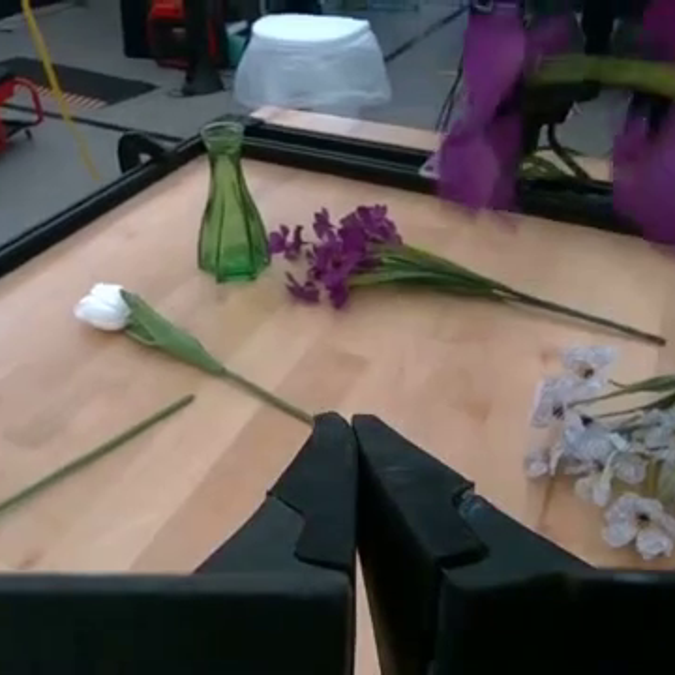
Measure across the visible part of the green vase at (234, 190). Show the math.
Real span ≈ 13.3 cm
Edge pixels: (234, 122), (234, 280)
Apparent span = 280 − 122 = 158 px
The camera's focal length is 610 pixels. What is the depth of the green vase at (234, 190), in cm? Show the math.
Distance = focal length × real span / apparent span = 610 × 13.3 / 158 = 51.3 cm
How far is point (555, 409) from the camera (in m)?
0.35
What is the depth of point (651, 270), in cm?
54.0
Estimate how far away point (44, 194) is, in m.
2.72
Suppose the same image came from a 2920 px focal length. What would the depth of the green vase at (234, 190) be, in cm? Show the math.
Distance = focal length × real span / apparent span = 2920 × 13.3 / 158 = 245.8 cm
